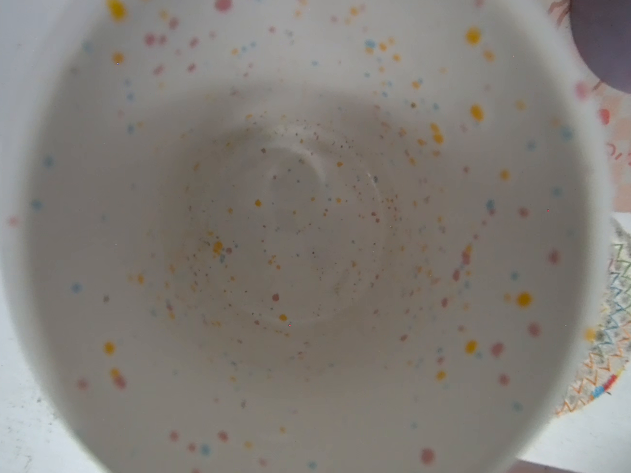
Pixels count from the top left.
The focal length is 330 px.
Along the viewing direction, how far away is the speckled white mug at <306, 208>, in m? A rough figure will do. 0.14 m
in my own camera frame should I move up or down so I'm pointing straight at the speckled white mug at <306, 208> up
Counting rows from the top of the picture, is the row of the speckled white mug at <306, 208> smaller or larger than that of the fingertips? smaller
